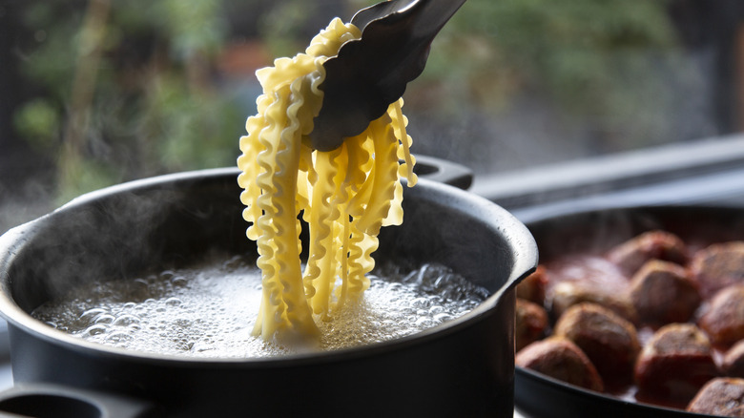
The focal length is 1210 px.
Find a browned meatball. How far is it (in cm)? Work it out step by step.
Position in the image: (674, 364)
Opposite edges: (639, 398), (704, 335)
Size in the image = sqrt((704 - 639)^2 + (398 - 335)^2) = 91 px
Actual size ≈ 4.3 cm
Depth = focal length * actual size / size in the image = 1210 * 4.3 / 91 = 57.2 cm
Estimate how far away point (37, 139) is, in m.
0.718
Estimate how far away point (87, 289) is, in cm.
52.4
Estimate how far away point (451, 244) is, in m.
0.535
